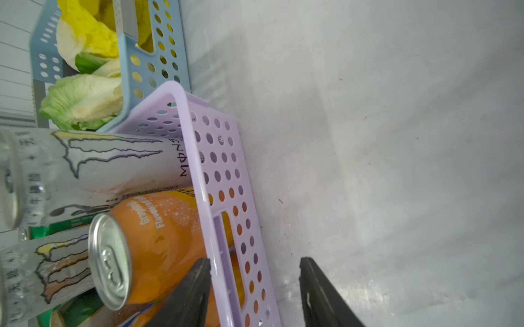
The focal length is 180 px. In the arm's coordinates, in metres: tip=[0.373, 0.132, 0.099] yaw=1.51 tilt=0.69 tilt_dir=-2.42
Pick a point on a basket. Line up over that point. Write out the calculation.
Basket: pixel (208, 128)
Where the gripper would land: (303, 224)
Gap right in the picture ≈ -0.056 m
Gap up in the picture ≈ 0.076 m
Picture right, in the arm's axes = (cos(yaw), sin(yaw)) = (cos(1.51), sin(1.51)) = (0.061, 0.998)
Picture up, in the arm's axes = (-sin(yaw), cos(yaw)) = (-0.998, 0.061)
Move = gap right × picture right + gap up × picture up = -0.056 × (0.061, 0.998) + 0.076 × (-0.998, 0.061) = (-0.079, -0.051) m
Goal = tip + move = (0.373, 0.132) + (-0.079, -0.051) = (0.294, 0.081) m
Distance to move = √((-0.079)² + (-0.051)²) = 0.094 m
Lined up before the move (within 0.02 m)? 0.094 ≥ 0.02, so no
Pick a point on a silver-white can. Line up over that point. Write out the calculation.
Silver-white can: pixel (70, 174)
Where the gripper would land: (303, 224)
Gap right in the picture ≈ -0.101 m
Gap up in the picture ≈ 0.044 m
Picture right, in the arm's axes = (cos(yaw), sin(yaw)) = (cos(1.51), sin(1.51)) = (0.061, 0.998)
Picture up, in the arm's axes = (-sin(yaw), cos(yaw)) = (-0.998, 0.061)
Move = gap right × picture right + gap up × picture up = -0.101 × (0.061, 0.998) + 0.044 × (-0.998, 0.061) = (-0.050, -0.098) m
Goal = tip + move = (0.373, 0.132) + (-0.050, -0.098) = (0.323, 0.034) m
Distance to move = √((-0.050)² + (-0.098)²) = 0.110 m
Lined up before the move (within 0.02 m)? 0.110 ≥ 0.02, so no
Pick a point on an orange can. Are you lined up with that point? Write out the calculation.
Orange can: pixel (146, 241)
Where the gripper would land: (303, 224)
Gap right in the picture ≈ -0.060 m
Gap up in the picture ≈ 0.009 m (as if seen from straight overhead; perspective puts the point's pixel below the landing spot)
Picture right, in the arm's axes = (cos(yaw), sin(yaw)) = (cos(1.51), sin(1.51)) = (0.061, 0.998)
Picture up, in the arm's axes = (-sin(yaw), cos(yaw)) = (-0.998, 0.061)
Move = gap right × picture right + gap up × picture up = -0.060 × (0.061, 0.998) + 0.009 × (-0.998, 0.061) = (-0.013, -0.059) m
Goal = tip + move = (0.373, 0.132) + (-0.013, -0.059) = (0.360, 0.073) m
Distance to move = √((-0.013)² + (-0.059)²) = 0.060 m
Lined up (within 0.02 m)? 0.060 ≥ 0.02, so no
